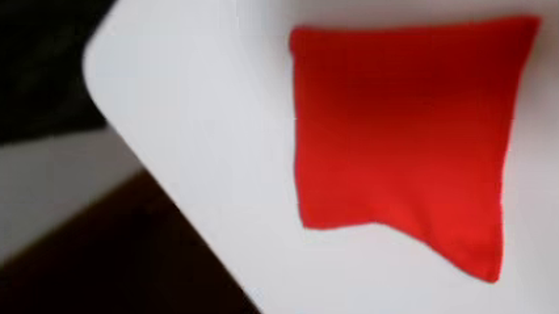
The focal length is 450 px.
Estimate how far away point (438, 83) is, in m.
0.210
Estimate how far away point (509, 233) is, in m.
0.227
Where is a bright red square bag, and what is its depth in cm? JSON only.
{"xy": [406, 137], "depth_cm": 22.2}
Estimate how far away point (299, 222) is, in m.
0.275
